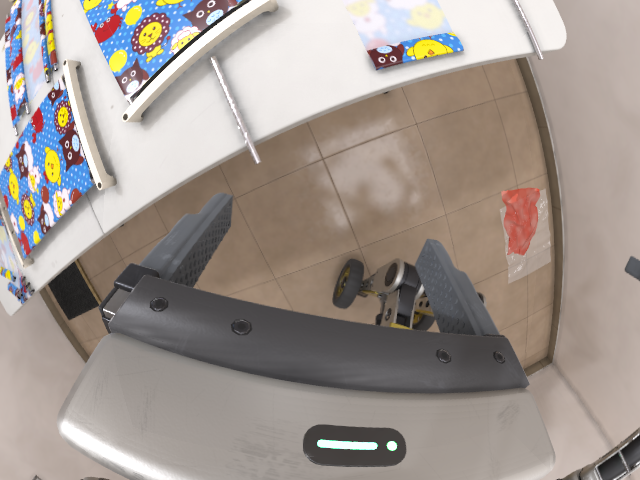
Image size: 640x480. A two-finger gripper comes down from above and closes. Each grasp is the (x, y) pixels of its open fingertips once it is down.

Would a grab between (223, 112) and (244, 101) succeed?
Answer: Yes

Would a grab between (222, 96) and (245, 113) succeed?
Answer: No

